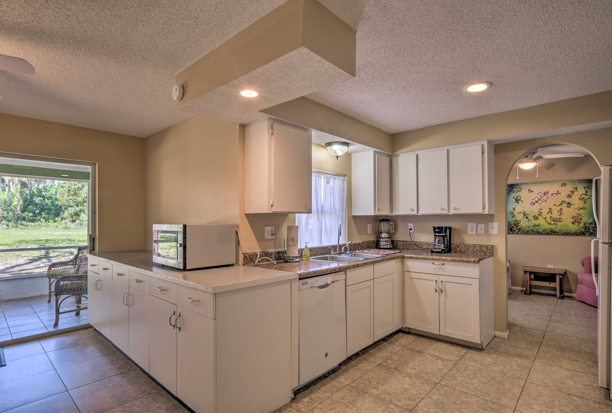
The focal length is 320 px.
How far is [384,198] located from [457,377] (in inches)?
81.9

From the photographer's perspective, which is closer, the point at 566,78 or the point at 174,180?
the point at 566,78

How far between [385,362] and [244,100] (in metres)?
2.47

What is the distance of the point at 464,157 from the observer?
3.53 meters

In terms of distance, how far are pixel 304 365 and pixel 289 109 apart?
2.02 m

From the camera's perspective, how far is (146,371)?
2461 millimetres

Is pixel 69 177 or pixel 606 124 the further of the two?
pixel 69 177

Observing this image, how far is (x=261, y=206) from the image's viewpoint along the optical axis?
2.64 m

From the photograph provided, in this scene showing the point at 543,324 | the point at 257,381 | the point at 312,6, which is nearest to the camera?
the point at 312,6

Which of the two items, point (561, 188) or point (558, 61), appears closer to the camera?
point (558, 61)

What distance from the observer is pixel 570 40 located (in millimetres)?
1928

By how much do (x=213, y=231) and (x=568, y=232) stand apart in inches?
225

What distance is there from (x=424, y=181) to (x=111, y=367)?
3.67m

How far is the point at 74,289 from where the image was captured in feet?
12.0

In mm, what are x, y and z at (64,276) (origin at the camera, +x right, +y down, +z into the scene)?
(-2723, 793, 3607)

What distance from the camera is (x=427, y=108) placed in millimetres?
3150

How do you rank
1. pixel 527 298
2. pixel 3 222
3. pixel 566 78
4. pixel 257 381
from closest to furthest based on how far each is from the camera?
pixel 257 381, pixel 566 78, pixel 3 222, pixel 527 298

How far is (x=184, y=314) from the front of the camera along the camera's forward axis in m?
2.03

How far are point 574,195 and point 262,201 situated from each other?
17.7 feet

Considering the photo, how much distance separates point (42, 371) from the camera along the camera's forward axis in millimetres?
2631

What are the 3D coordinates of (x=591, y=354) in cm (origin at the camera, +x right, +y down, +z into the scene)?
(265, 137, 297)

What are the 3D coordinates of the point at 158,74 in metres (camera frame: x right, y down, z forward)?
(-1.08, -0.96, 2.33)

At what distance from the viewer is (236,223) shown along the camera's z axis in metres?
2.74
